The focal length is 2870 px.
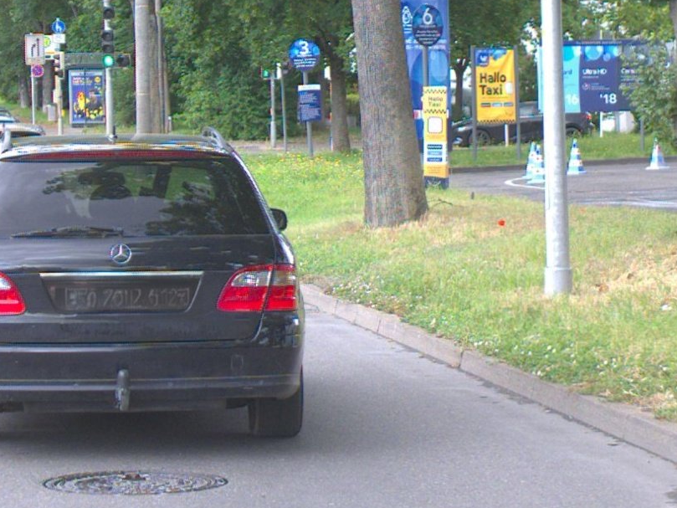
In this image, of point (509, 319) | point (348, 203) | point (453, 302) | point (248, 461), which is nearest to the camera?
point (248, 461)

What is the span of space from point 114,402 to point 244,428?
0.66m

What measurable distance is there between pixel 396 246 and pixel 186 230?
15589 mm

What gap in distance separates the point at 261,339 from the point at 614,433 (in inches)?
102

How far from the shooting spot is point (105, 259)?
12.3 m

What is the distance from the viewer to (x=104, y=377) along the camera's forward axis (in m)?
12.3

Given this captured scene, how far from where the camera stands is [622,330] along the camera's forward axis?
17406 mm

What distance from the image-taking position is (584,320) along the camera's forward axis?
59.5ft

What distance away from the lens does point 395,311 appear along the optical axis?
21.5 metres

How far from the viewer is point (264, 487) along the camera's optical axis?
12305 mm

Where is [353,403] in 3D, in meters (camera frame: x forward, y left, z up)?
(15.82, -0.08, -0.82)

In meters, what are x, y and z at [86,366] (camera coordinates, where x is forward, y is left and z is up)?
(12.15, 1.07, -0.48)

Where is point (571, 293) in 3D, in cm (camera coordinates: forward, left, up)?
(2026, -163, -27)

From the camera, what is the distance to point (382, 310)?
21.9 m

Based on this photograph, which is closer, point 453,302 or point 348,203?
point 453,302

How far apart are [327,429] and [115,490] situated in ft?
5.08

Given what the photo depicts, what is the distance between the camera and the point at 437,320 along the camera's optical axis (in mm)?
20089

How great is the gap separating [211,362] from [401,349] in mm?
7325

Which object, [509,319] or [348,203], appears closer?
[509,319]

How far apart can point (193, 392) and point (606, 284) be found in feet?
29.6

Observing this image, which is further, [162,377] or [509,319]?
[509,319]

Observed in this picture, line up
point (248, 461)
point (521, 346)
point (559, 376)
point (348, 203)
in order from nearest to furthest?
point (248, 461)
point (559, 376)
point (521, 346)
point (348, 203)

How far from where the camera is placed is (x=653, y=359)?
51.0 feet
